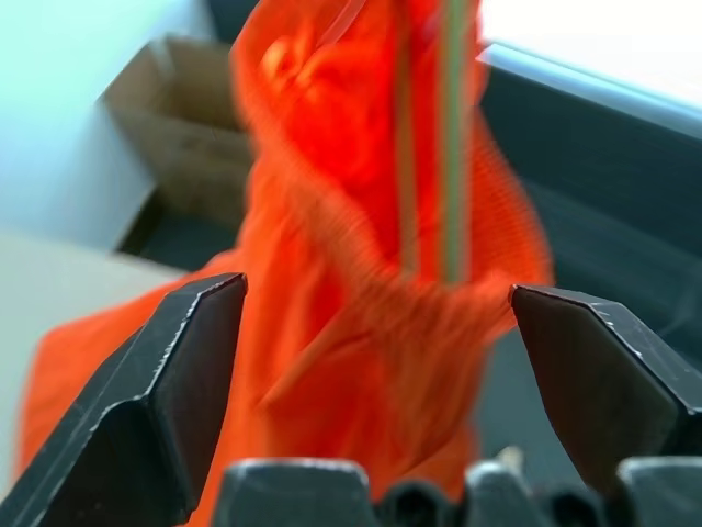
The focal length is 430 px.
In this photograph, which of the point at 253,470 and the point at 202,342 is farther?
the point at 202,342

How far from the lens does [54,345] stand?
0.962 feet

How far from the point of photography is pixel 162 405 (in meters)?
0.061

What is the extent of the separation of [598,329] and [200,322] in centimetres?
6.9

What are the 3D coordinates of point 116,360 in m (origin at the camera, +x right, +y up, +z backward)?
(-0.035, -0.015, -0.065)

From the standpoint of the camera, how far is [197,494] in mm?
70

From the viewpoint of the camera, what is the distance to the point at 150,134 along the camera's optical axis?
0.939 meters

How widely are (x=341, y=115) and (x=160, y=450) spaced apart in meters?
0.115

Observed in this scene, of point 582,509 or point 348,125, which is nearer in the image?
point 582,509

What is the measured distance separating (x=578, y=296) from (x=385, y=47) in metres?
0.101

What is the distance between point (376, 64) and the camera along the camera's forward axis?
14.1cm

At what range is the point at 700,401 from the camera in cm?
5.9

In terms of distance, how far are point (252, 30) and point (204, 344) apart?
11.6cm

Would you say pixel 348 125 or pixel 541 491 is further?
pixel 348 125

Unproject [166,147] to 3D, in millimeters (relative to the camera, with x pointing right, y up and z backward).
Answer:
(-392, 249, -948)

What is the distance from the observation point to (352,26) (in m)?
0.145

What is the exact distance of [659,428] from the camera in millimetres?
61
